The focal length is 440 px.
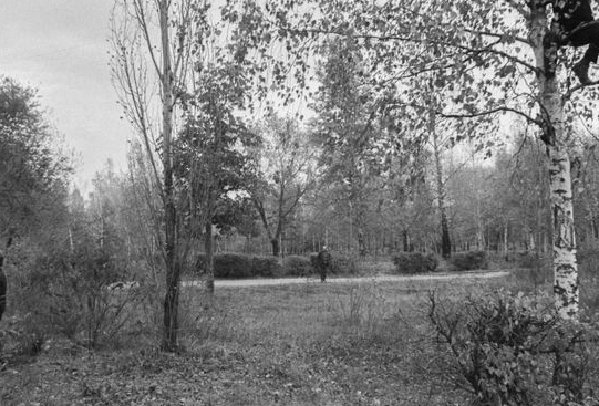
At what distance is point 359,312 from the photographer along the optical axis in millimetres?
10189

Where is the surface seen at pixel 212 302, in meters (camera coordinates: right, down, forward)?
(-2.26, 2.49, 11.44)

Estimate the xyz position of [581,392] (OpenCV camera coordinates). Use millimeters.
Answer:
(2420, 1607, 4158)

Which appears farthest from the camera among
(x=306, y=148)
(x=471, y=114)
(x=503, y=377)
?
(x=306, y=148)

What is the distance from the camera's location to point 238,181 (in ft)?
62.7

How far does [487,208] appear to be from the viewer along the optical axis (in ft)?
139

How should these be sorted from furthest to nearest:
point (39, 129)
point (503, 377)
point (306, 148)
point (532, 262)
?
point (306, 148) > point (39, 129) > point (532, 262) > point (503, 377)

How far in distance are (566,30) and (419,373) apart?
505cm

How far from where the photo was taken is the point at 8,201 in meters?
18.5

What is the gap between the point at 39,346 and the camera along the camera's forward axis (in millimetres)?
7144

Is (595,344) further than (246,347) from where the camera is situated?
No

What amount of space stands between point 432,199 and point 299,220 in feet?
45.6

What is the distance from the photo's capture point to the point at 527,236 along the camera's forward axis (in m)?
25.3

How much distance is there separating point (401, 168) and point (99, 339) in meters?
5.98

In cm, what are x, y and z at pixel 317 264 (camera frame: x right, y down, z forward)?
(81, 299, 2262)

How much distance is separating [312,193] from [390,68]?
26.9 m

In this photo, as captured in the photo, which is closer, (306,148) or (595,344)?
(595,344)

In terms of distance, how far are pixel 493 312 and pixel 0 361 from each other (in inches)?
224

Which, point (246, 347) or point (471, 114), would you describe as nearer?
point (471, 114)

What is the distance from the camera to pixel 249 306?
13.7m

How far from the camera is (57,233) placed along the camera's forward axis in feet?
28.4

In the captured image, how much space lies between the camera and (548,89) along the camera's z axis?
16.9 feet

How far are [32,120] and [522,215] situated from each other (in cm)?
2204
